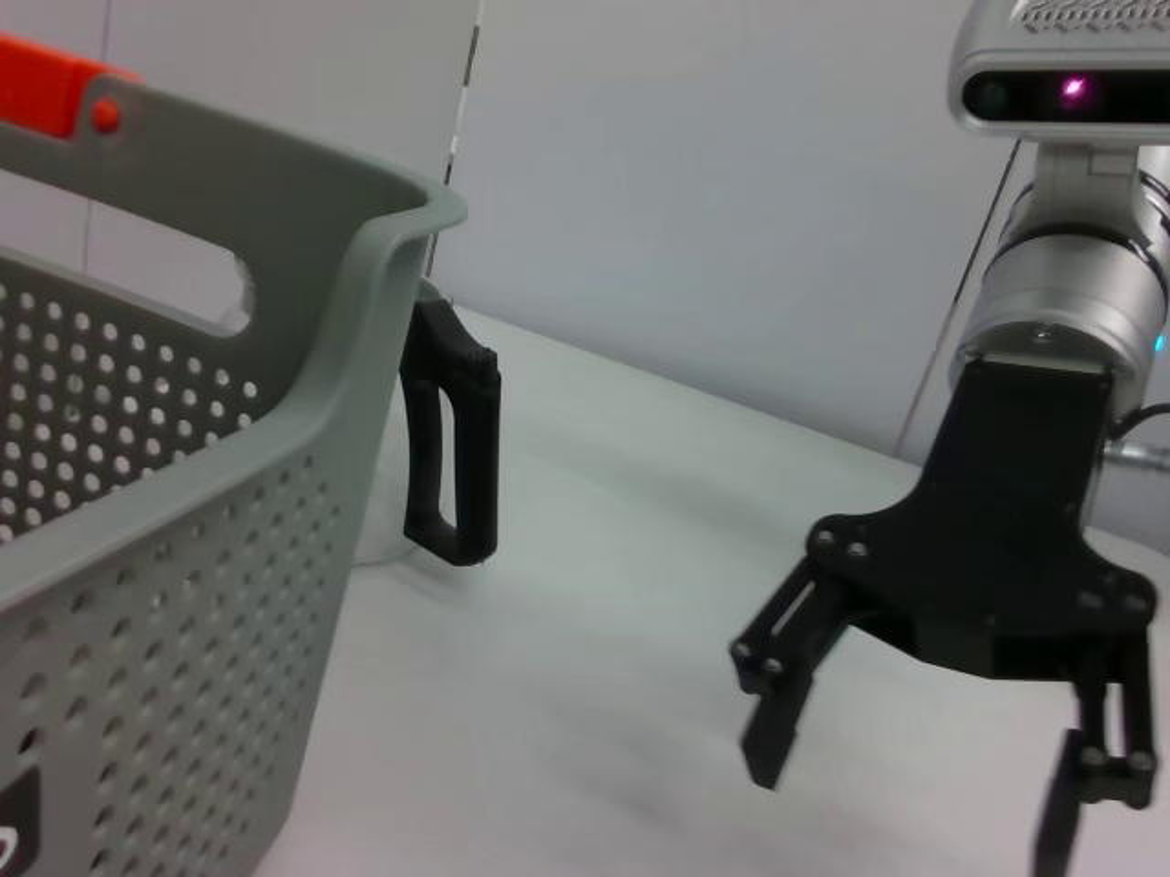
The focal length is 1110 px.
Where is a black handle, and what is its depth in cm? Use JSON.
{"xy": [445, 360], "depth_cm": 44.0}
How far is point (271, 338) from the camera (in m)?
0.320
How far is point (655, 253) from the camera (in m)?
0.848
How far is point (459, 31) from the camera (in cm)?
81.7
